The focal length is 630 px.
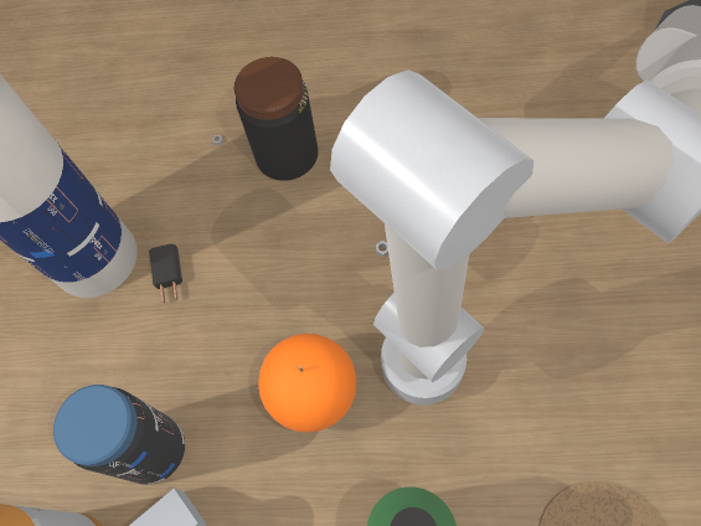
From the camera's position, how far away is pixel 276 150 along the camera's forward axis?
0.60m

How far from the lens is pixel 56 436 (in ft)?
1.41

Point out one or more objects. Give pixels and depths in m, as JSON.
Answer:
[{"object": "charger", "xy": [165, 268], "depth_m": 0.604}]

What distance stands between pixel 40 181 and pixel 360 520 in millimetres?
366

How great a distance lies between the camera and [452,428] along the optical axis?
53.9 centimetres

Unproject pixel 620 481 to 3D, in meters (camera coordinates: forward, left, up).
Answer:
(0.513, -0.220, -0.179)

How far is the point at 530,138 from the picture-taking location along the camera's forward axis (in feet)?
0.85

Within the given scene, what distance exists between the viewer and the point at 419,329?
401mm

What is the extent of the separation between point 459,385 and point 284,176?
26.8 centimetres

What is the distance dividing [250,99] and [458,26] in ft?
0.96

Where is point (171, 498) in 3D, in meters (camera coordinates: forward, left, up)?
(0.502, 0.146, -0.192)

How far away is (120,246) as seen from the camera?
59.3 centimetres

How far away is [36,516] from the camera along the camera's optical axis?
42.8 cm

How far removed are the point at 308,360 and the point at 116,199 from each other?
305 millimetres

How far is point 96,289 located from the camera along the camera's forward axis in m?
0.60
